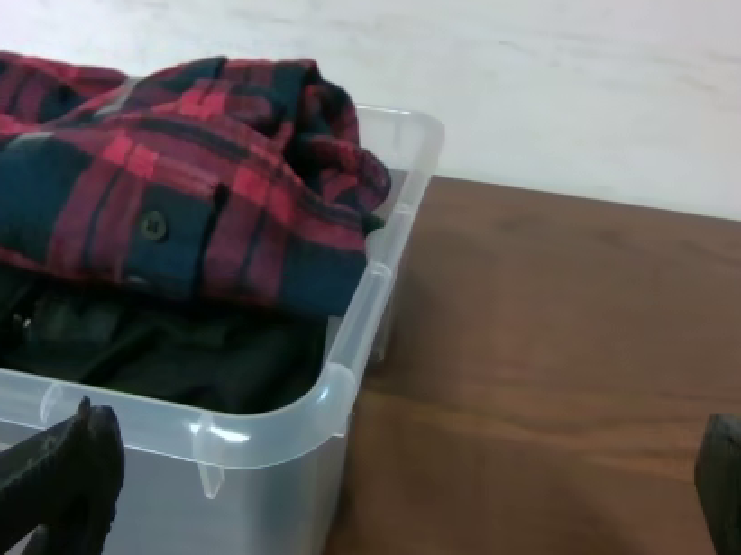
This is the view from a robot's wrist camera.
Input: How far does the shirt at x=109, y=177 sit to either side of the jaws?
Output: 10.7 centimeters left
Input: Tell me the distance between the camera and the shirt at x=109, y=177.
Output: 20.8 centimeters
